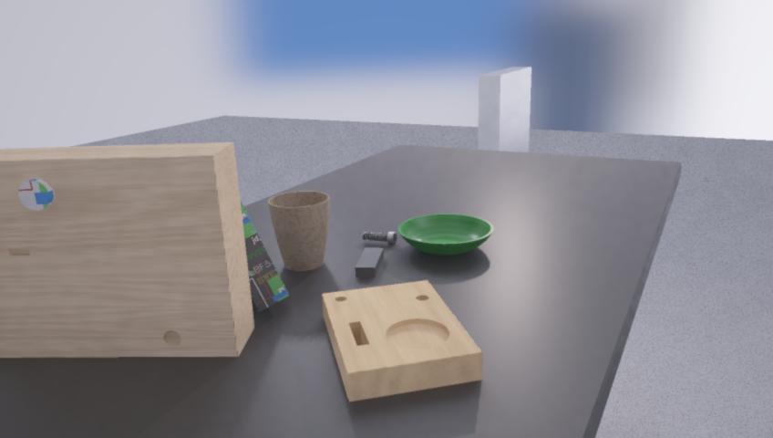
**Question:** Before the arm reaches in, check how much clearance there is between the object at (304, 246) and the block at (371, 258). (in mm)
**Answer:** ~41 mm.

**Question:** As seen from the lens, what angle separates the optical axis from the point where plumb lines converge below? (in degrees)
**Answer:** ~72 deg.

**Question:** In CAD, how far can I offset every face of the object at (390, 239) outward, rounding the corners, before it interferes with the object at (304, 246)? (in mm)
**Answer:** ~64 mm.

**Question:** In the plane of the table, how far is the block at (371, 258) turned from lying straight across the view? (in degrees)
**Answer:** ~81 deg.

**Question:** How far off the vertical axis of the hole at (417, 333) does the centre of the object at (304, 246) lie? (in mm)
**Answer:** ~246 mm.

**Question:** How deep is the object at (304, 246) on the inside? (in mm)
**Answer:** ~74 mm.

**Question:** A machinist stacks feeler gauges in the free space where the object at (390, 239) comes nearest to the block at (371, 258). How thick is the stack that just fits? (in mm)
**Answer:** ~37 mm.

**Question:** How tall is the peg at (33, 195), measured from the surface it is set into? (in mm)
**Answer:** ~7 mm.

